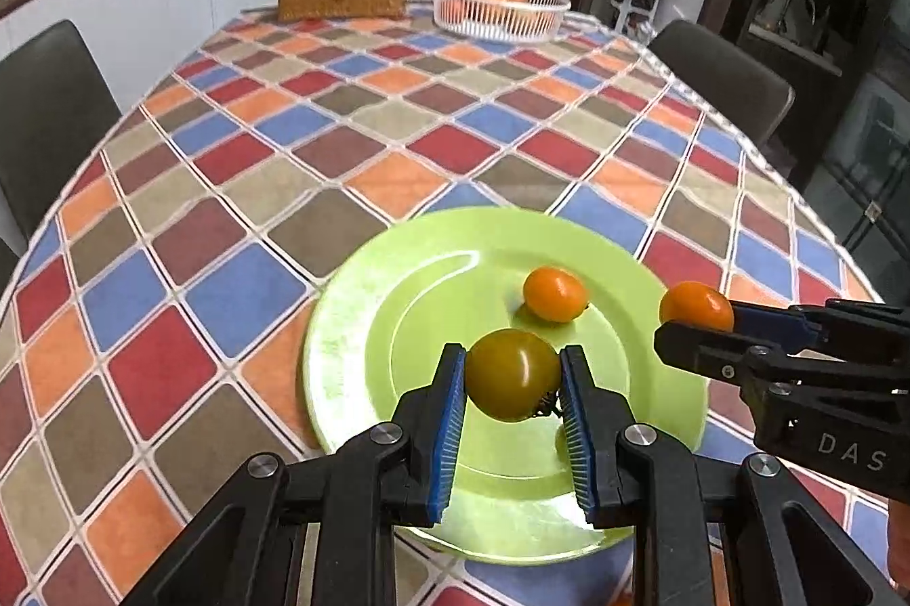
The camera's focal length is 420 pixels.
Work out which of the lime green plate and the greenish tomato at 511,366 is closer to the camera.
greenish tomato
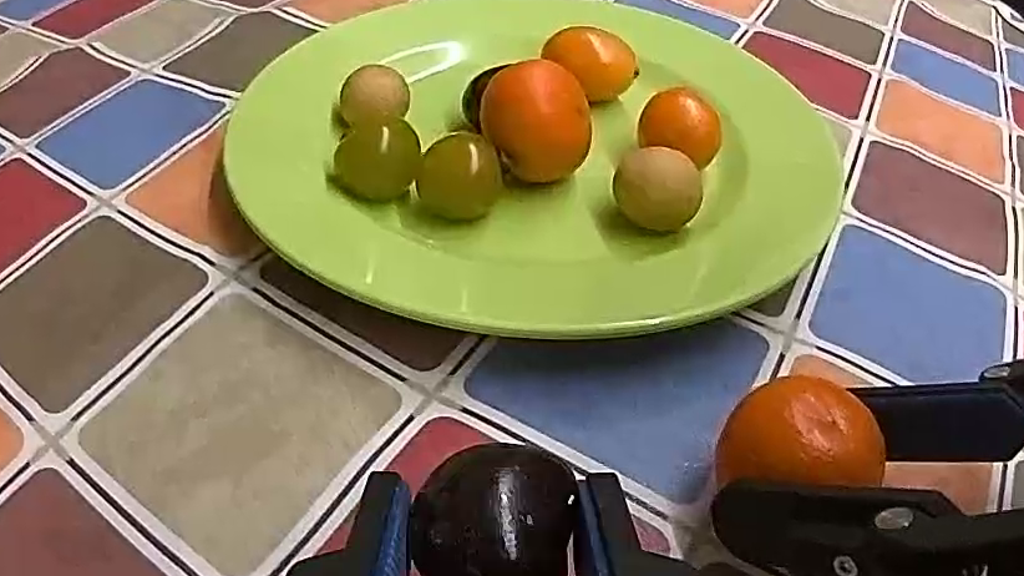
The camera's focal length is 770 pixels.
Work out which of the orange at 800,429 and the green plate is closer to the camera.
orange
